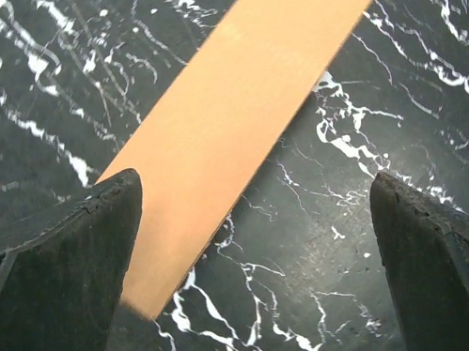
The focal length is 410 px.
From the wrist camera view, how far is the cardboard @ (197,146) from the fingertips? Roughly is fine.
Answer:
roughly 6 centimeters
